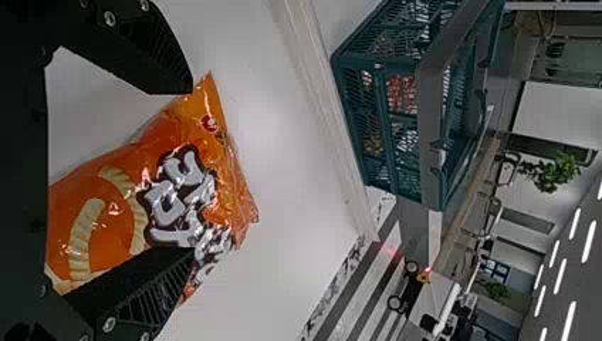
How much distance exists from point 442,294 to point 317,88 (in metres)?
4.400

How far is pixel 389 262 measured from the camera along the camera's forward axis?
3713mm

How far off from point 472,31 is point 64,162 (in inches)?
16.88

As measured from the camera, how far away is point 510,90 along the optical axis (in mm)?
7953

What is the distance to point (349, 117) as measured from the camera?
0.491 m

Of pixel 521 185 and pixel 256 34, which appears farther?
pixel 521 185

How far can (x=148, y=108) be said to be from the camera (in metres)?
0.258

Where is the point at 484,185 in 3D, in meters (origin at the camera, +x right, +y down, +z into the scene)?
(4.428, 0.403, 7.587)

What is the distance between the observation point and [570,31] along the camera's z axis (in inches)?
318.44

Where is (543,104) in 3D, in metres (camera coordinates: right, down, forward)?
(7.005, -1.913, 9.024)

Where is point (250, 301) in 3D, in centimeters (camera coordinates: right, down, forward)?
(-8.1, 19.4, 45.0)

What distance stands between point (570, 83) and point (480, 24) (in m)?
10.781

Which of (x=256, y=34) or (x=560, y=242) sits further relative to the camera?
(x=560, y=242)

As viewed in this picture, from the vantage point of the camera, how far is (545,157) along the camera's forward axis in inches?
382.14

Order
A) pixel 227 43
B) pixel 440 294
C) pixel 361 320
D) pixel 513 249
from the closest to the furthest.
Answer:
1. pixel 227 43
2. pixel 361 320
3. pixel 440 294
4. pixel 513 249

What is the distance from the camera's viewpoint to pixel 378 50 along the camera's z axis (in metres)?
0.412

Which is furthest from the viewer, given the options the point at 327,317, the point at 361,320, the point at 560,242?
the point at 560,242

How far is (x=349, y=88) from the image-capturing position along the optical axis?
45.0cm

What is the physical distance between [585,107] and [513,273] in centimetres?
764.6

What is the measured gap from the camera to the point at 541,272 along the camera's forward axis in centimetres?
1225.8

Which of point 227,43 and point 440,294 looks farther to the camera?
point 440,294

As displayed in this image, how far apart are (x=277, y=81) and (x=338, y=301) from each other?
278.0 centimetres

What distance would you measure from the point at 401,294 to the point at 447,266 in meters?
3.357
